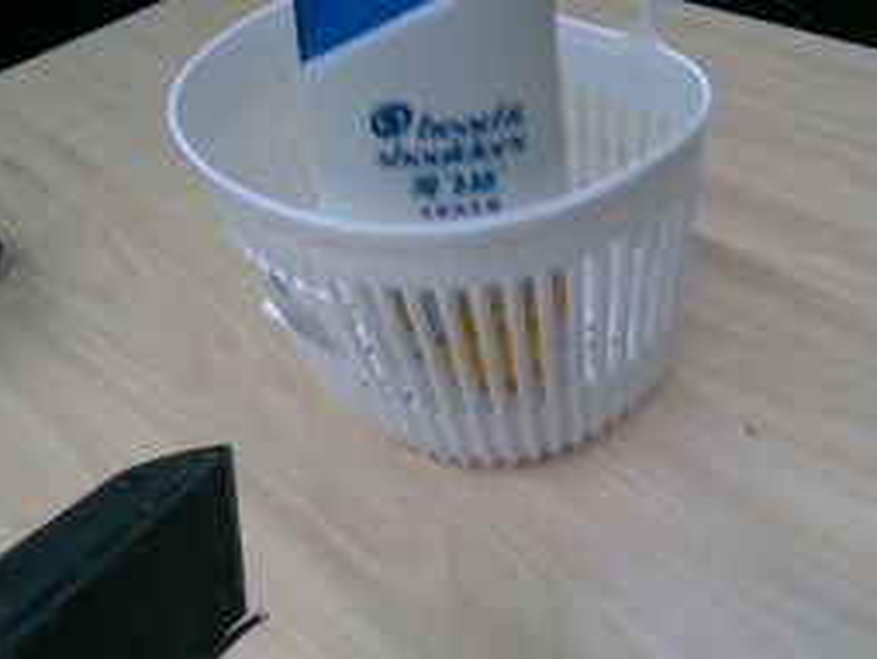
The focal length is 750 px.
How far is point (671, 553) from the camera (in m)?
0.224
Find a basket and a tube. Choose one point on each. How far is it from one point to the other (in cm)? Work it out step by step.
Basket: pixel (492, 370), depth ≈ 20.5 cm
Tube: pixel (440, 105), depth ≈ 15.7 cm
Difference across the image ≈ 5.4 cm
Depth difference = 20.5 - 15.7 = 4.8 cm
Total distance = √(difference across the image² + depth difference²) = √(5.4² + 4.8²) = 7.2 cm
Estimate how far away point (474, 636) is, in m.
0.214
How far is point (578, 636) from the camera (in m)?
0.211
